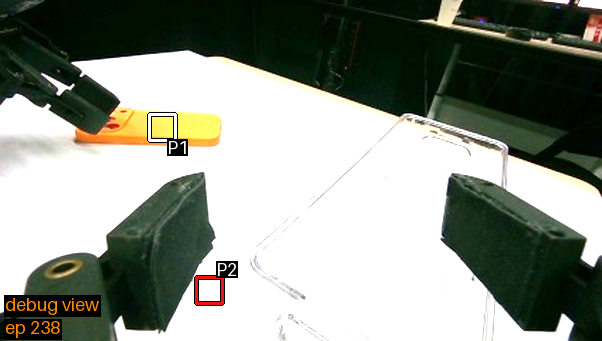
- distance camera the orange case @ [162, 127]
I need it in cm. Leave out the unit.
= 35.7
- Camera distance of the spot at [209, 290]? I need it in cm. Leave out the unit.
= 20.2
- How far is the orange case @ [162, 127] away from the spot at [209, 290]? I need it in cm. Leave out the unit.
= 22.6
